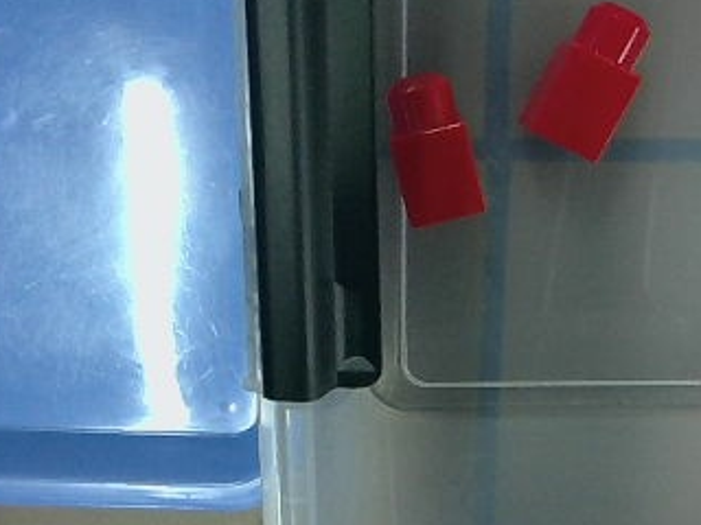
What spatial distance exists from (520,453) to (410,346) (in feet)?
0.24

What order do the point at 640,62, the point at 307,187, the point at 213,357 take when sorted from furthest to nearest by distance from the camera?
the point at 213,357 → the point at 640,62 → the point at 307,187

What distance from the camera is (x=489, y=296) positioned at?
1.467ft

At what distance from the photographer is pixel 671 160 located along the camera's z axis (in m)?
0.43

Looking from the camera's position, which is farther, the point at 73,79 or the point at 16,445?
the point at 16,445

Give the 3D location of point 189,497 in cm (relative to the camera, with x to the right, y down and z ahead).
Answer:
(-7.1, 10.4, 44.9)

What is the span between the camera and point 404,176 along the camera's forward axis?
398 millimetres

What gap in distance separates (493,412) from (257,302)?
0.22m

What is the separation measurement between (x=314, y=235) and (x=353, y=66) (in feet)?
0.15

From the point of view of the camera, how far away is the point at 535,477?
0.47 m

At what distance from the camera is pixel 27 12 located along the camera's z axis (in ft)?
1.38

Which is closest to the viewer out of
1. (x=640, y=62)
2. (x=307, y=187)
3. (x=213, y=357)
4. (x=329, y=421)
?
(x=307, y=187)

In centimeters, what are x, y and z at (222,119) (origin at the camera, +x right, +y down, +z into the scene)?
(-5.4, -6.1, 43.0)

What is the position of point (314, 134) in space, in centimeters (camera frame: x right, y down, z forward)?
(-0.9, -3.3, 25.9)

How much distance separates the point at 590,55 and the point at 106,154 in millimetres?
203

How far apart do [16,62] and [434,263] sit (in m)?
0.20

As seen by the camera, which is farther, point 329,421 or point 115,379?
point 115,379

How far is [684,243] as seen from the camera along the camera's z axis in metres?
0.44

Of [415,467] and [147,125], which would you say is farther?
[415,467]

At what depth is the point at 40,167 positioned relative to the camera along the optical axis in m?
0.43

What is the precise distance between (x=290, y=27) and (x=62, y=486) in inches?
10.86

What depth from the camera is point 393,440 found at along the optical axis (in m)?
0.46

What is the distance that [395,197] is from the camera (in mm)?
426
